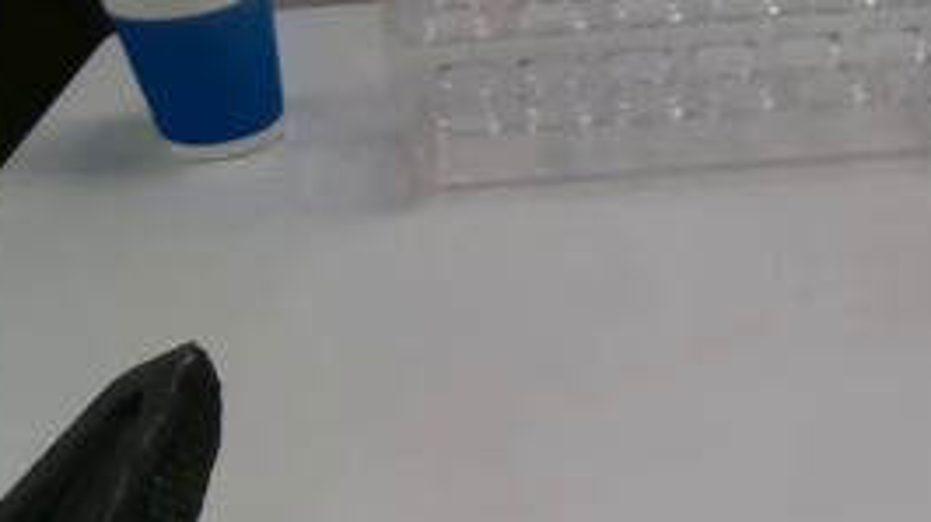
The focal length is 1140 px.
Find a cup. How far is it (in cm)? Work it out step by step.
Position in the image: (187, 1)
Edges: (120, 39), (274, 26)
Apparent size = sqrt((274 - 120)**2 + (39 - 26)**2) = 155 px
True size ~ 6.5 cm
Distance = focal length * true size / apparent size = 1140 * 6.5 / 155 = 47.8 cm
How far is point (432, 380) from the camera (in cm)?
37.8
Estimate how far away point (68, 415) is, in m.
0.38
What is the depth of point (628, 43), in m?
0.43
